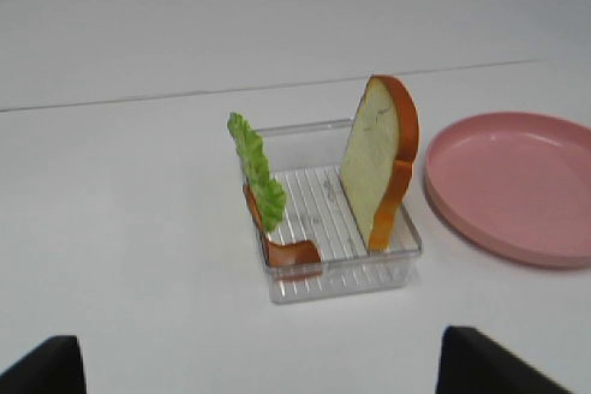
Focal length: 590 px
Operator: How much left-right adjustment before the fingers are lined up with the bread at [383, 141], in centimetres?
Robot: right: 11.3 centimetres
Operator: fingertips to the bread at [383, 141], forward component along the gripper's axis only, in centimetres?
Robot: 39.0 centimetres
